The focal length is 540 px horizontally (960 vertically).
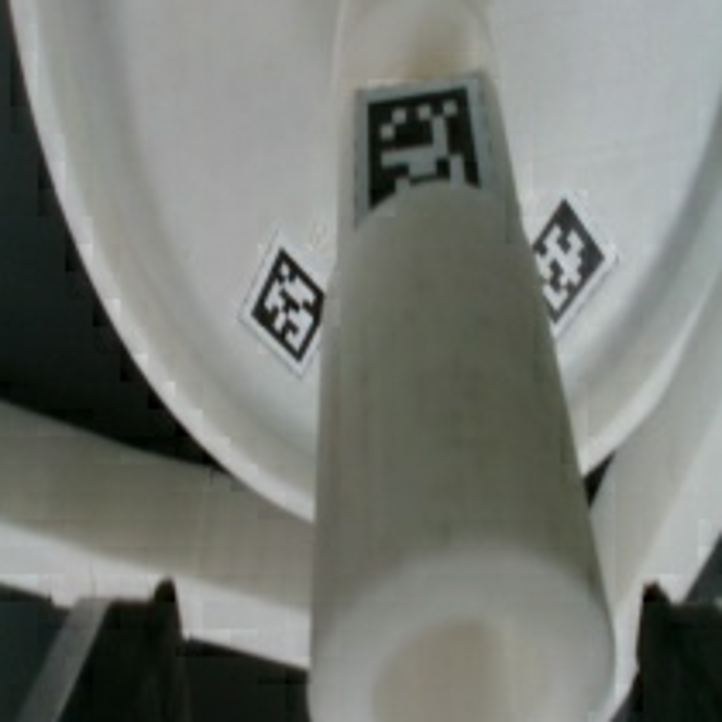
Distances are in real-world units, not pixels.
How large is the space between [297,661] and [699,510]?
14.1 centimetres

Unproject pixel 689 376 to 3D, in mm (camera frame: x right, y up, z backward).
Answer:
(102, -3, -167)

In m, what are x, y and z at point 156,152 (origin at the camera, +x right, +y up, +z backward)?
(-0.060, 0.034, -0.160)

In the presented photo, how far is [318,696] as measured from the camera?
0.253ft

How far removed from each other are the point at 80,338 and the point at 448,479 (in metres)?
0.163

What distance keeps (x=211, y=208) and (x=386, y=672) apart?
114 mm

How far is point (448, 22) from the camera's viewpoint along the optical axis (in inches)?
5.09

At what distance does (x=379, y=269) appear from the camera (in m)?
0.090

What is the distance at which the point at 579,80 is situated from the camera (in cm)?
14.8

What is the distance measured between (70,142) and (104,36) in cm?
1.9

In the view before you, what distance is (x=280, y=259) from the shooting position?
0.172 m

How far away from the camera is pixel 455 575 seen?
6.7 cm

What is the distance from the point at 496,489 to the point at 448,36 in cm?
7.9

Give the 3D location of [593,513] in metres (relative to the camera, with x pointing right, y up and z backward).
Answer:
(0.090, -0.033, -0.209)

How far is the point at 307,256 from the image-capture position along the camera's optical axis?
171 mm

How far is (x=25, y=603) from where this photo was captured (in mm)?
245

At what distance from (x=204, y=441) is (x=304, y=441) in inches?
1.39

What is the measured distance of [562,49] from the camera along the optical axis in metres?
0.144

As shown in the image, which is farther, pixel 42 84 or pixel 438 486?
pixel 42 84

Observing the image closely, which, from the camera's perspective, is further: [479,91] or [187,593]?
[187,593]

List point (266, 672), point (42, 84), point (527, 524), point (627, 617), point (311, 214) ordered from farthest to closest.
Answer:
point (266, 672), point (627, 617), point (311, 214), point (42, 84), point (527, 524)

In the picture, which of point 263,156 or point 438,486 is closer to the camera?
point 438,486

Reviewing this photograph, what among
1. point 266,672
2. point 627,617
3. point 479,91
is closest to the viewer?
point 479,91
